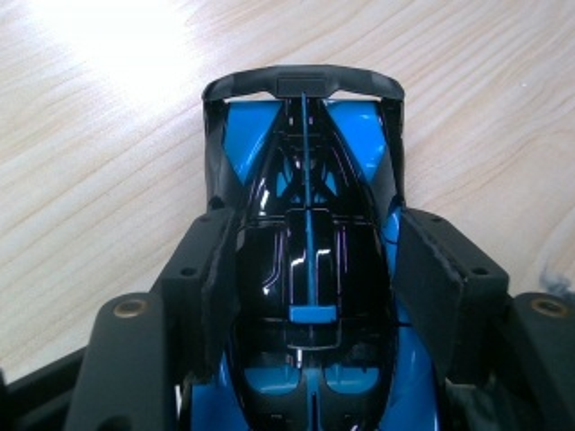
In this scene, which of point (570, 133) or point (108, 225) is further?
point (570, 133)

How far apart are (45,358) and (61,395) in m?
0.073

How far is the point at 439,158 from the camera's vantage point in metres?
0.160

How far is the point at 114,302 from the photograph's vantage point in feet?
0.222

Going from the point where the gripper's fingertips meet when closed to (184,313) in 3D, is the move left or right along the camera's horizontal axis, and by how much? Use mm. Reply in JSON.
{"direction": "left", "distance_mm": 26}

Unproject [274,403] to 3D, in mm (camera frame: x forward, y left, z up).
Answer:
(81, 3, -39)

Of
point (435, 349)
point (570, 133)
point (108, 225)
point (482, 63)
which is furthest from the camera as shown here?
point (482, 63)

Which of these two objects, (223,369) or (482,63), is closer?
(223,369)

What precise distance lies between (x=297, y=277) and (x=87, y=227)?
95mm

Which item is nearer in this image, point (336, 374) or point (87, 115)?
point (336, 374)

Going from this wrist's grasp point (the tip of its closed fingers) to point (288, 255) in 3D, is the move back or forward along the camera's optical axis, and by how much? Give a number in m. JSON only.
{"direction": "back", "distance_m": 0.025}

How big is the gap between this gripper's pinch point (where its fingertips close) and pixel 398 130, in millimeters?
43

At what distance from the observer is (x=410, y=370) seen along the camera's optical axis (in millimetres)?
84

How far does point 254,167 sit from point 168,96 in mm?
91

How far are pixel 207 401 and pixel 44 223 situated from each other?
104 mm

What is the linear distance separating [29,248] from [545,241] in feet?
0.615

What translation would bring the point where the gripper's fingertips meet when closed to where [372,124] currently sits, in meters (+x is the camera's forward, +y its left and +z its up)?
(0.004, -0.018, 0.035)

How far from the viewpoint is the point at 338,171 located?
0.337ft

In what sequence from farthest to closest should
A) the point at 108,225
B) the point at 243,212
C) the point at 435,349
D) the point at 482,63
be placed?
the point at 482,63 → the point at 108,225 → the point at 243,212 → the point at 435,349

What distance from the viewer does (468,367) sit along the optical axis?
7.2 cm

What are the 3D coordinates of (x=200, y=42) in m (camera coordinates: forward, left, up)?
(0.192, 0.043, 0.086)

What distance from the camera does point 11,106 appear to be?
170 mm

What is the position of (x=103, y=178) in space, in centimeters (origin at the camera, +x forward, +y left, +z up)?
(15.3, 7.3, 1.5)

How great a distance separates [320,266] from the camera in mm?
87

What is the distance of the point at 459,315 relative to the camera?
0.069 meters

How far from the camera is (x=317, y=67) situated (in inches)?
4.98

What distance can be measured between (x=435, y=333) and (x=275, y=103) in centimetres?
8.0
